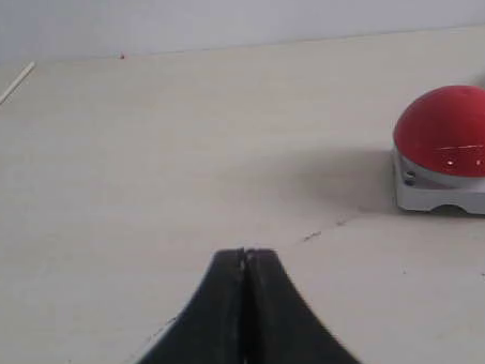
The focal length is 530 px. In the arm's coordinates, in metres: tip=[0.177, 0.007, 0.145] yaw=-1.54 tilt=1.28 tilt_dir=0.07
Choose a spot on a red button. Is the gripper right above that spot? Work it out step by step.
Red button: at (460, 131)
Where the gripper would land: below the image
Error right in the image ~ 0.133 m
Error up in the image ~ 0.218 m
Image right, in the arm's axes = (cos(yaw), sin(yaw)) = (cos(-1.54), sin(-1.54)) = (0.031, -1.000)
Image up, in the arm's axes = (-sin(yaw), cos(yaw)) = (1.000, 0.031)
Move = error right * image right + error up * image up = 0.133 * (0.031, -1.000) + 0.218 * (1.000, 0.031) = (0.222, -0.126) m
Goal = tip + move = (0.177, 0.007) + (0.222, -0.126) = (0.399, -0.119) m
Distance to move = sqrt(0.222**2 + (-0.126)**2) = 0.255 m
Lined up (within 0.02 m)? 0.255 >= 0.02, so no
